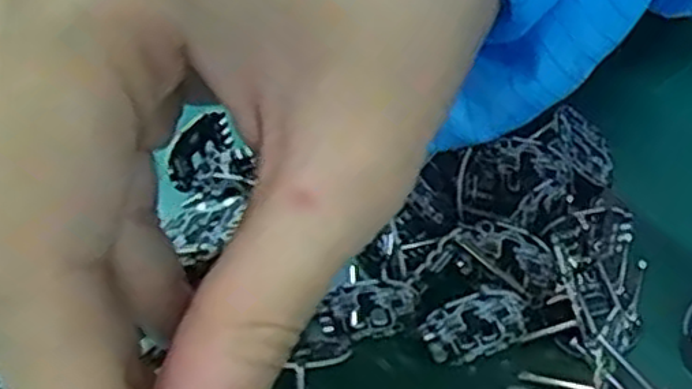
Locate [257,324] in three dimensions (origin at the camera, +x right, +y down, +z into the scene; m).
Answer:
(-0.013, 0.019, 0.123)

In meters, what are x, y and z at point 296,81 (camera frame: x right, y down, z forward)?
(-0.007, -0.017, 0.123)

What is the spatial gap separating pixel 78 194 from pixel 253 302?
3.1 cm

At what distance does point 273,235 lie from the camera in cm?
12.5

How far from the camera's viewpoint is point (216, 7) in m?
0.113

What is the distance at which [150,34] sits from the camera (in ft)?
0.354

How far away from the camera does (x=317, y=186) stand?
124 millimetres

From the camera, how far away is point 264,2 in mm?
116

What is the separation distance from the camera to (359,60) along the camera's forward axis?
0.125 metres

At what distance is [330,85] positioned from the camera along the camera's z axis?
4.91 inches

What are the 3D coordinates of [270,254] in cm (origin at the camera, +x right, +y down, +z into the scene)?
(-1.1, 0.9, 12.4)

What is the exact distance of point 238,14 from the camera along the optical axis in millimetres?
115

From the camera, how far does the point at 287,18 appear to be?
0.119m
